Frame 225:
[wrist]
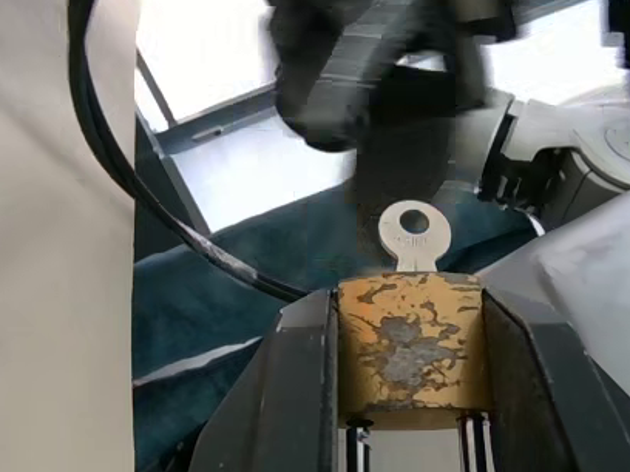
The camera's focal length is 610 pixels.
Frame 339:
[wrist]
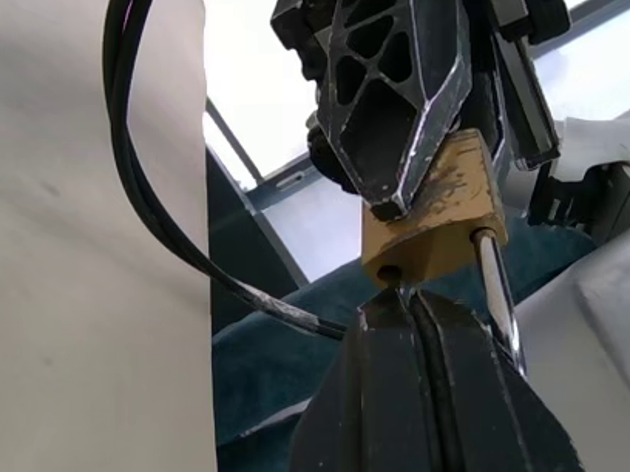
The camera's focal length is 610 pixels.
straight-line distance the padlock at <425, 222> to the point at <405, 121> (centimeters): 1.7
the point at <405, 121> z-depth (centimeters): 10.2
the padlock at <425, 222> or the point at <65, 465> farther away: point at <65, 465>
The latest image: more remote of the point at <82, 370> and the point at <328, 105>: point at <82, 370>
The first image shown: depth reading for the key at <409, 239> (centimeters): 11.1
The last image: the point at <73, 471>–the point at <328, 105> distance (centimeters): 14.8
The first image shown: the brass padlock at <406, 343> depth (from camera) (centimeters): 9.0
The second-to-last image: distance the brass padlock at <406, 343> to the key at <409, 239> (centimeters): 2.6
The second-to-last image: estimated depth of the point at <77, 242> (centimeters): 24.5
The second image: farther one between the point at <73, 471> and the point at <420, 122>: point at <73, 471>
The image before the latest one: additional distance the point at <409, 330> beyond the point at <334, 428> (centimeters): 2.5
